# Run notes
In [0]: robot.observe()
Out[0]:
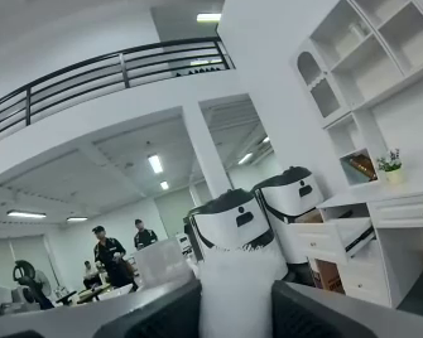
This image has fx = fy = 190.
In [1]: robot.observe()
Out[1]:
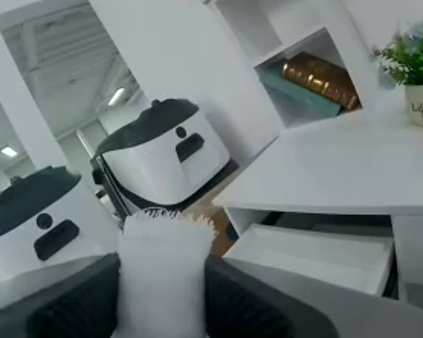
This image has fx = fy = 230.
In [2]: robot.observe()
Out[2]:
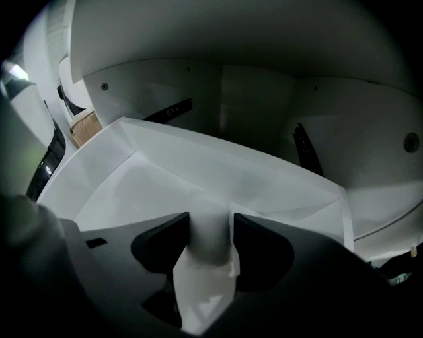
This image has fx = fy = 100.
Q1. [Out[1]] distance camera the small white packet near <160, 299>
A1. 0.1 meters

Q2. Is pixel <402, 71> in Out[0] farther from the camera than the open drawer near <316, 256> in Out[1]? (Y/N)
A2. Y

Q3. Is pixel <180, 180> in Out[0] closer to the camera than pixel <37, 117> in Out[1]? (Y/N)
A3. N

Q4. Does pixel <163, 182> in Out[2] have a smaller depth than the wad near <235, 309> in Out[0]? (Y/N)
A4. N

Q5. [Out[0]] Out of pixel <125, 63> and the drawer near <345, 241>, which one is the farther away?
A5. pixel <125, 63>

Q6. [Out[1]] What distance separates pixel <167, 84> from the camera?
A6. 1.4 meters

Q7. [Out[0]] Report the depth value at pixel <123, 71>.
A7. 2.7 meters

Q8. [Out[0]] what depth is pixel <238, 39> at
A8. 2.5 meters

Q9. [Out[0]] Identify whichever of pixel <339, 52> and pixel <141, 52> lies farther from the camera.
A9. pixel <141, 52>

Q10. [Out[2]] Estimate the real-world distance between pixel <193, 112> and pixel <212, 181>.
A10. 0.4 meters

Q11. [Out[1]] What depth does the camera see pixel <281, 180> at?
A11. 0.5 meters

